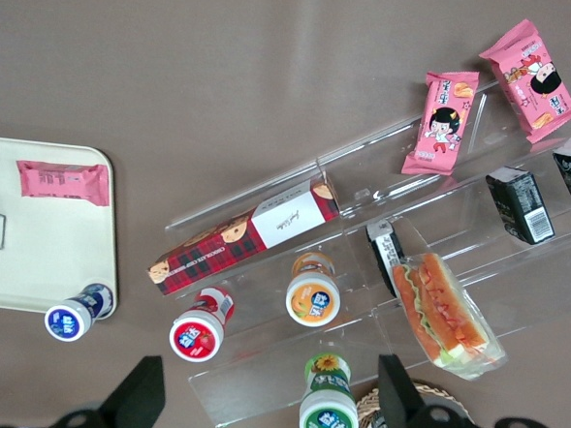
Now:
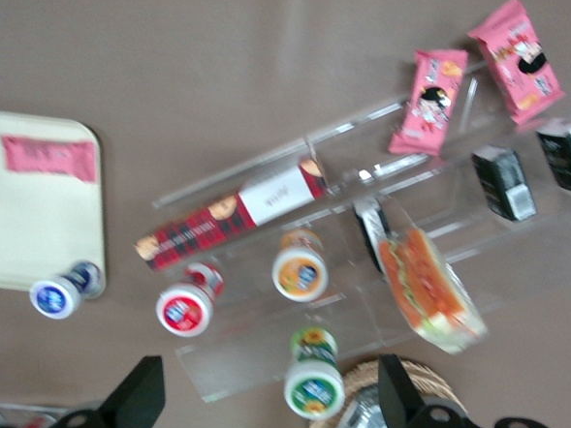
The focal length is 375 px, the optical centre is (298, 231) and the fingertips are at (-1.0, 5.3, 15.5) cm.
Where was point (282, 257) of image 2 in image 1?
[294, 282]
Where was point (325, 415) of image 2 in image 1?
out of view
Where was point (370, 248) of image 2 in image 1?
[384, 272]
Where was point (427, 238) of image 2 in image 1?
[441, 263]
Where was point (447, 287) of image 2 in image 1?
[463, 313]
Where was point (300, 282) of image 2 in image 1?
[312, 308]
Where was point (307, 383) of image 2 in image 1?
[322, 414]
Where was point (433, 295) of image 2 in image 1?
[449, 322]
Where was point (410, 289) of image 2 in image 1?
[425, 315]
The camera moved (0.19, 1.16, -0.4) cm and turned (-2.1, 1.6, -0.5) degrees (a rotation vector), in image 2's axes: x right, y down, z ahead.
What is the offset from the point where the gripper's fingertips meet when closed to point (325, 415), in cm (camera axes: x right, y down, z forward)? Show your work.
Match in image 1: out of view, so can't triangulate
Depth ≈ 35.6 cm
Right of the camera ≈ 2.6 cm
Down from the camera ≈ 17.7 cm
From the fingertips = (right, down, depth) - fingertips = (2.6, 17.7, 35.6) - (-1.0, 5.3, 15.5) = (3.6, 12.4, 20.1) cm
Between the fingers? no
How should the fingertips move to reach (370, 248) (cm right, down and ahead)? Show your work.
Match in image 1: (384, 272)
Lens distortion: small
With the camera's turn undone = (384, 272) rotated by (2.1, -1.6, 0.5) degrees = (372, 259)
Parallax in y = 259 - 248 = 11 px
Pixels from centre = 259 - 231 = 28 px
Depth = (focal length × move down - pixels from centre × move ahead) / parallax = (375 × 1.16 - 28 × (-0.4)) / 11 = (435 - (-11.2)) / 11 = 446.2 / 11 = 40.6 cm
Right of the camera = (x - centre x) × depth / focal length = (370 - 298) × 40.6 / 375 = 7.8 cm
Down from the camera = (y - centre y) × depth / focal length = (248 - 231) × 40.6 / 375 = 1.8 cm
From the fingertips = (right, down, depth) - fingertips = (7.8, 1.8, 40.6) - (-1.0, 5.3, 15.5) = (8.8, -3.5, 25.1) cm
Between the fingers? no
